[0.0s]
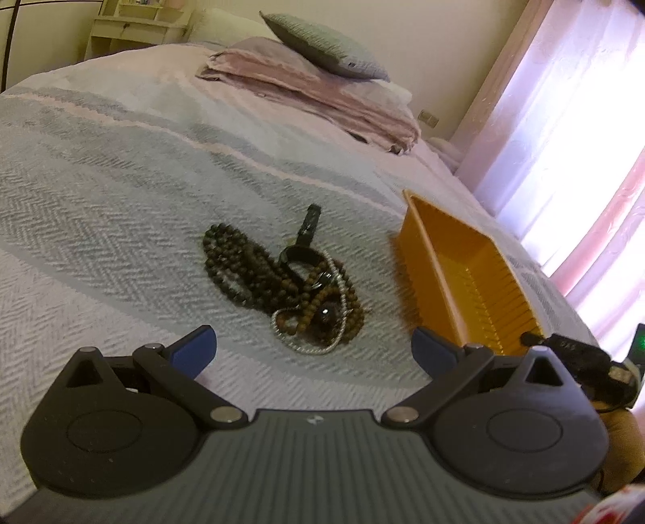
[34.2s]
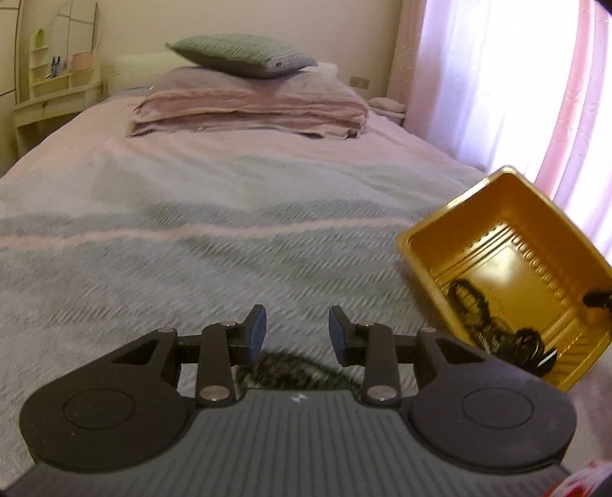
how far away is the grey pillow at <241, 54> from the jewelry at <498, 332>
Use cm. 88.5 centimeters.
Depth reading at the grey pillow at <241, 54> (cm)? 69.6 centimeters.
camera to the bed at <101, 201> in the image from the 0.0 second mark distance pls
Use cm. 21.8 centimeters.
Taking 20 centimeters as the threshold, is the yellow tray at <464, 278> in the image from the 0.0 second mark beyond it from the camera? Yes.
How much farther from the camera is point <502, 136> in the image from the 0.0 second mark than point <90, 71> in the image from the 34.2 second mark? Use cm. 35.3 centimeters.
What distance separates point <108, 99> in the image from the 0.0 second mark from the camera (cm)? 39.0 centimeters.
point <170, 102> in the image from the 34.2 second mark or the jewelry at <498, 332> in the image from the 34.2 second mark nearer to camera The jewelry at <498, 332> in the image from the 34.2 second mark.
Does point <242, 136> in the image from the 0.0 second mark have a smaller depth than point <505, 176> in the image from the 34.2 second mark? No.
